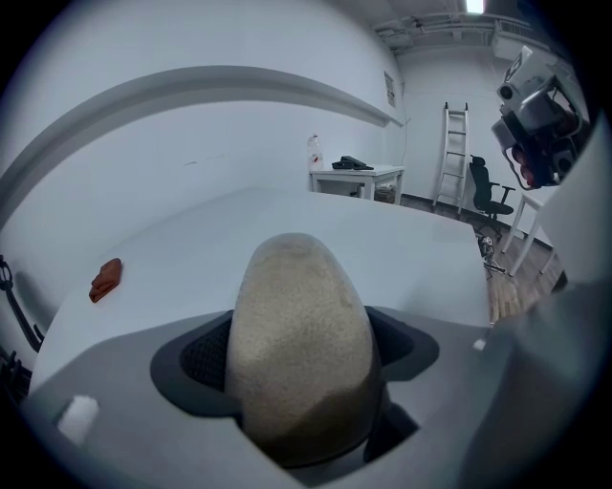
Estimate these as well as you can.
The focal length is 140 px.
**depth from camera for point (x=424, y=169)
Reply in plain English.**
186.7 centimeters, roughly.

**Which is nearer in depth, point (x=283, y=174) or point (x=299, y=348)? Reply in plain English.**
The nearer one is point (x=299, y=348).

**Tell me: point (x=385, y=268) or point (x=341, y=132), which is nearer the camera? Reply in plain English.**
Point (x=385, y=268) is in front.

**How far into the scene is point (x=339, y=187), counting from the camera? Reply in plain English.**
I'd estimate 138.7 centimeters.

**Is it more than 77 centimeters from the camera to point (x=344, y=131)? Reply YES or NO.**
YES

**What is the Euclidean distance between point (x=283, y=174) and point (x=341, y=132)? Reply in plain English.**
Roughly 76.2 centimeters.

